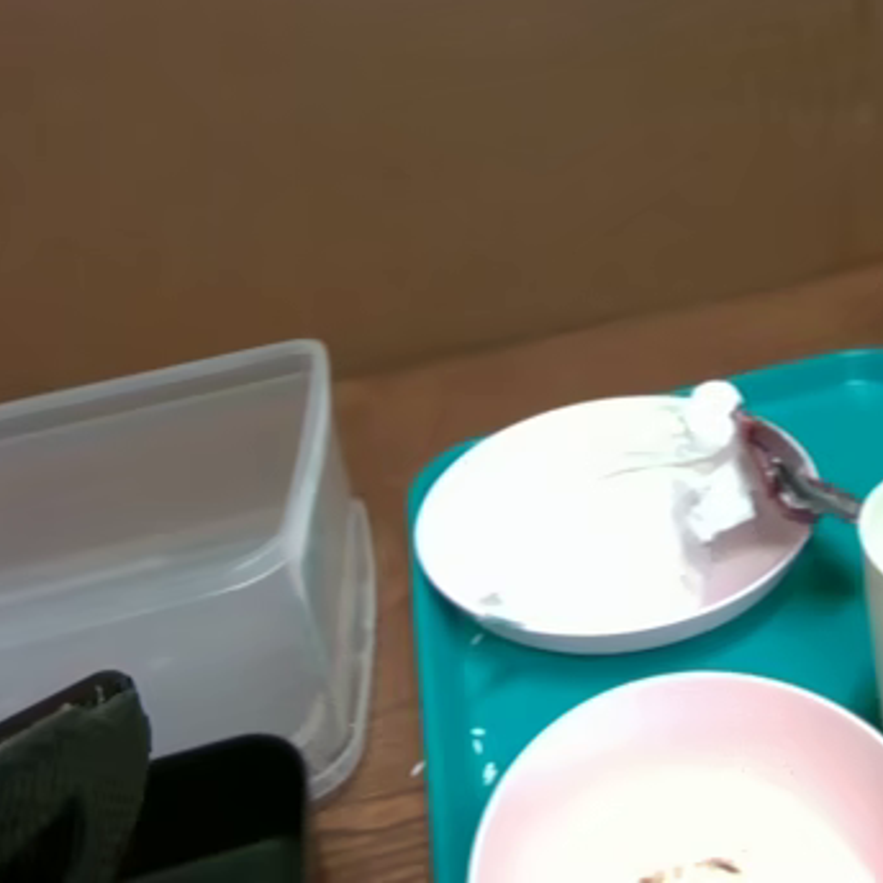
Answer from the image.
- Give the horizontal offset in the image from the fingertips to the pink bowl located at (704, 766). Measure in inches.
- 1.9 inches to the right
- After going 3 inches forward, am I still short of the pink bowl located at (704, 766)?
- yep
